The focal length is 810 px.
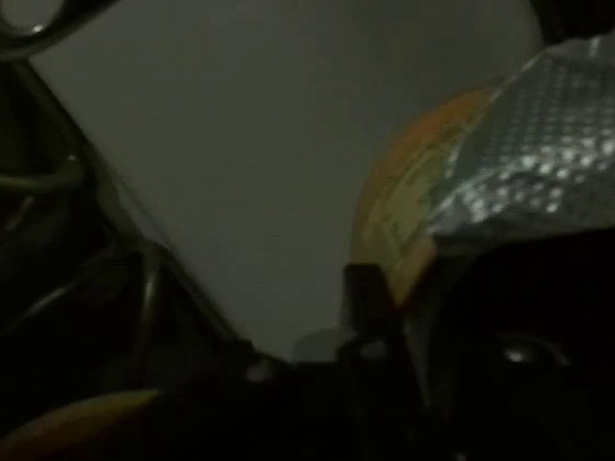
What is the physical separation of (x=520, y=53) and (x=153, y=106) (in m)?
0.145

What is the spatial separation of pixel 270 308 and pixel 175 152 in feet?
0.267

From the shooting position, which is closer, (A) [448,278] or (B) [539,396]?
(B) [539,396]

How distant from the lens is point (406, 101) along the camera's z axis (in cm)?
32.3

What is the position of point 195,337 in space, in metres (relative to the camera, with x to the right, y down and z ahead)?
(-0.049, 0.046, 0.346)

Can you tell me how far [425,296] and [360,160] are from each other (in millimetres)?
182

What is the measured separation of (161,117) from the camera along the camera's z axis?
0.305 m

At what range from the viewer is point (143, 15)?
11.42 inches

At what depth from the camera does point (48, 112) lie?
292 mm

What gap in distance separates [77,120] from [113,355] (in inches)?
4.27

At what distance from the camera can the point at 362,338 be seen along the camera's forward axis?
0.444ft

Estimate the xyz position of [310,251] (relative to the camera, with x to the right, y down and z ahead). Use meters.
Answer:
(0.001, 0.009, 0.340)

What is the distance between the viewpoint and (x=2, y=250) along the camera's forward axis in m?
0.325

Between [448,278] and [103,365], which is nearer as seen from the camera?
[448,278]

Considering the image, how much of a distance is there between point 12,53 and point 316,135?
15.8cm

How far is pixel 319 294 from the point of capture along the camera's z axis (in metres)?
0.349

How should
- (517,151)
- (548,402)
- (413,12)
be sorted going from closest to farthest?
(548,402) < (517,151) < (413,12)

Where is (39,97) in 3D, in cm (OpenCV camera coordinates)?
(-9.8, -4.9, 28.9)

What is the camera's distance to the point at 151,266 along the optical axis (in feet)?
1.011

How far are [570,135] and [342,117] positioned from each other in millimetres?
187

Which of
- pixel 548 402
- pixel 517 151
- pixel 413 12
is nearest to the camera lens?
pixel 548 402

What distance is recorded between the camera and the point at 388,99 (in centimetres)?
32.1
